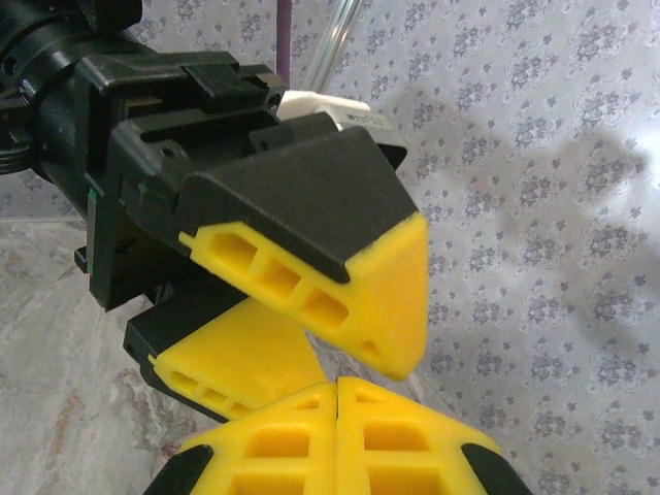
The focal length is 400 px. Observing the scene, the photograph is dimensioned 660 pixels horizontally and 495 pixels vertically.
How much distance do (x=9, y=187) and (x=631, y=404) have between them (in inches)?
36.00

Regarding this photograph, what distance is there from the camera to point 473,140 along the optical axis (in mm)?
621

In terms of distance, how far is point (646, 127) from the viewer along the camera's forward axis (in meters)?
0.477

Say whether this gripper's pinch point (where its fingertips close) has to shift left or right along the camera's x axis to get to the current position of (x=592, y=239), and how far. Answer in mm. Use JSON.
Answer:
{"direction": "right", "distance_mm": 335}

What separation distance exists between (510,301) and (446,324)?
112mm

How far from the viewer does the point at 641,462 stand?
490 millimetres

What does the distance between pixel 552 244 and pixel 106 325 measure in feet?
1.980

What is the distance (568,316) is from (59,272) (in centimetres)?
69.6

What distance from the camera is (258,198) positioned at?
74 mm

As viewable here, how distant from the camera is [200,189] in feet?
0.249

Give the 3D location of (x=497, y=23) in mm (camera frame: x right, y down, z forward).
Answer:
(244, -330, 588)

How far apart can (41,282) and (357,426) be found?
1.966ft

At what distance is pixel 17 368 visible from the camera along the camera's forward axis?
429mm

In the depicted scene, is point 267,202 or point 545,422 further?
point 545,422

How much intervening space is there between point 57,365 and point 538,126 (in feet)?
2.223

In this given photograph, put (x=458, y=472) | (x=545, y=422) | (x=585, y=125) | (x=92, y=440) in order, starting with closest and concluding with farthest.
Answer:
1. (x=458, y=472)
2. (x=92, y=440)
3. (x=585, y=125)
4. (x=545, y=422)

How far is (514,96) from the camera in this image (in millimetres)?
577

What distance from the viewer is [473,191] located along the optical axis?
0.623 m

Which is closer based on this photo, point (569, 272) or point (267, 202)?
point (267, 202)

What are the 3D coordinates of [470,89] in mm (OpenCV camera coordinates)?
(215, -245, 621)

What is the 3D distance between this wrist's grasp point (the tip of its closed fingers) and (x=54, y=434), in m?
0.437

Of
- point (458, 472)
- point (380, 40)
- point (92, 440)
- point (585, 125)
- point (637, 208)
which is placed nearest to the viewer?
point (458, 472)

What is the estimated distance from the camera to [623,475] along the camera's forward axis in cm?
50.3

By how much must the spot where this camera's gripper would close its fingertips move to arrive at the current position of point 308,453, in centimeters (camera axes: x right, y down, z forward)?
(-0.5, -0.3, -3.1)

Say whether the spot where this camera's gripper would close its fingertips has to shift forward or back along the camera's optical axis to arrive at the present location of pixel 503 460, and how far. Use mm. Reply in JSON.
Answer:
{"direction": "back", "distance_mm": 34}

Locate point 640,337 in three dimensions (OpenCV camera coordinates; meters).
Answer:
(0.376, 0.110, 0.485)

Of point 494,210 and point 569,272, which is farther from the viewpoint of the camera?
point 494,210
